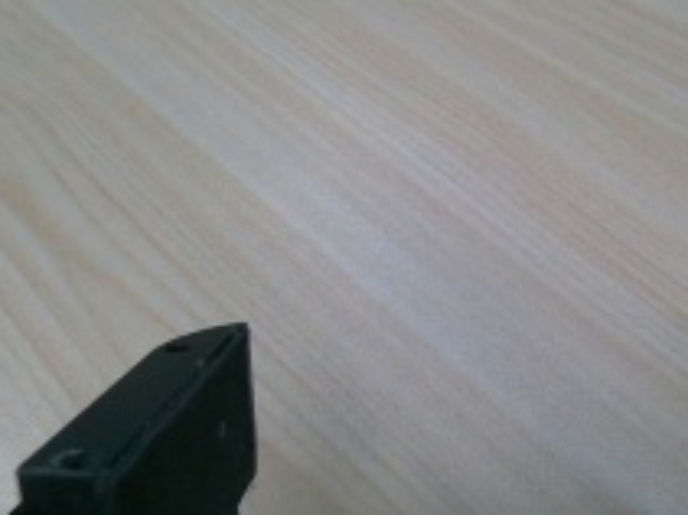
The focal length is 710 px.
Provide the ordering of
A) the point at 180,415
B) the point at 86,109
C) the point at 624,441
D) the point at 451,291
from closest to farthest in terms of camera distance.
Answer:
1. the point at 180,415
2. the point at 624,441
3. the point at 451,291
4. the point at 86,109

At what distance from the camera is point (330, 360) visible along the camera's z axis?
142 mm

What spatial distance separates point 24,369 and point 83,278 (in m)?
0.022

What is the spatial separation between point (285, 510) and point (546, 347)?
0.193ft

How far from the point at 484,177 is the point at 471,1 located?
6.4cm

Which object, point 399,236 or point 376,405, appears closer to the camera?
point 376,405

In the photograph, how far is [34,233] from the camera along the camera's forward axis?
0.547 feet

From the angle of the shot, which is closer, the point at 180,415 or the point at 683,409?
the point at 180,415

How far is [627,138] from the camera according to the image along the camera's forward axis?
0.548ft

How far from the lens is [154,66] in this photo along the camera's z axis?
0.194 m

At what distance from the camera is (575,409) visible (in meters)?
0.130

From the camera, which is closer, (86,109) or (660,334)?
(660,334)

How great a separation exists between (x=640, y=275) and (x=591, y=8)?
8.9 cm

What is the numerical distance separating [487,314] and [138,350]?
70 millimetres

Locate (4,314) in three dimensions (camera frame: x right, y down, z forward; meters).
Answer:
(-0.068, 0.012, 0.156)

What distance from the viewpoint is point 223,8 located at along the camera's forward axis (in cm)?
20.5

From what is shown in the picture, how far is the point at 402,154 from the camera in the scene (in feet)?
0.559

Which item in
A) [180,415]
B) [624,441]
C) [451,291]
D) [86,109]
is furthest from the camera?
[86,109]

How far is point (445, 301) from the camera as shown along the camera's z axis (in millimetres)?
147

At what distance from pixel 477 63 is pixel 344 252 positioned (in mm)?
68

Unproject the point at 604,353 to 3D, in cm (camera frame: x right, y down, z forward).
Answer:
(5.2, 1.9, 13.6)

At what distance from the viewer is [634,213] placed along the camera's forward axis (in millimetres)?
154

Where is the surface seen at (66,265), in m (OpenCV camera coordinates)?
(-0.058, 0.002, 0.161)
